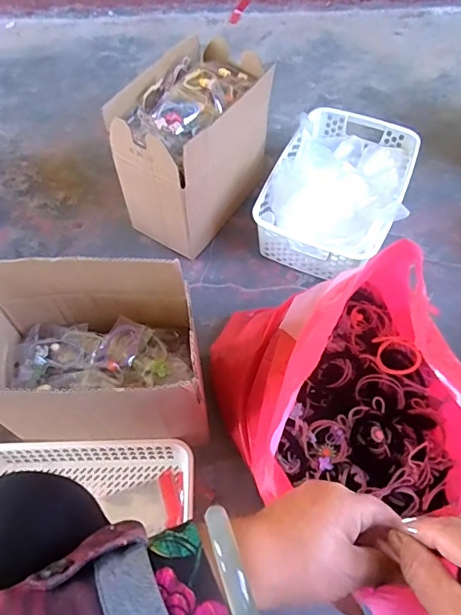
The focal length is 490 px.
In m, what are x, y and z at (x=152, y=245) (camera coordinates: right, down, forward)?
(-0.131, -0.104, 0.816)

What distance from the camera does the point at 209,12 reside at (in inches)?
46.70

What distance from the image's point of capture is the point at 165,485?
0.612 metres

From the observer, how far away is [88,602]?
26.2 centimetres

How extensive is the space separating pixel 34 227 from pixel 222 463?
51.0cm

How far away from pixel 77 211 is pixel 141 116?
0.803ft

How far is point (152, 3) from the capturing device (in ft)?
3.871

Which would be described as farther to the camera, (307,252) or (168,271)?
(307,252)

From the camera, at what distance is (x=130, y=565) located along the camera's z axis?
0.893ft

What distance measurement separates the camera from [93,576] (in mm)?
271

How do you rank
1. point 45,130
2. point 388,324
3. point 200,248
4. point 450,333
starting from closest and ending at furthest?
point 388,324 < point 450,333 < point 200,248 < point 45,130

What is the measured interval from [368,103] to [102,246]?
0.619m

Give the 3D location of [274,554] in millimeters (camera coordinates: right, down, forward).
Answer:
(24, 138, 272)

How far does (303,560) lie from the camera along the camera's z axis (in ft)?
0.887

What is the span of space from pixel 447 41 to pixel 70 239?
3.164ft

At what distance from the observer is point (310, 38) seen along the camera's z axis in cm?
114.9

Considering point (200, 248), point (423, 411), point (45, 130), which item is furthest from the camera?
point (45, 130)

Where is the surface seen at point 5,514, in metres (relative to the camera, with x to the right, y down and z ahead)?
(-0.159, 0.147, 0.344)

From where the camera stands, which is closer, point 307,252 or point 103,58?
point 307,252

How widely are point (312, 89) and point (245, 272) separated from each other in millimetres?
498

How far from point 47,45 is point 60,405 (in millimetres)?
989

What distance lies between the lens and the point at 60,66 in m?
1.083

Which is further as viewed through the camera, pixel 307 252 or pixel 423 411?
pixel 307 252
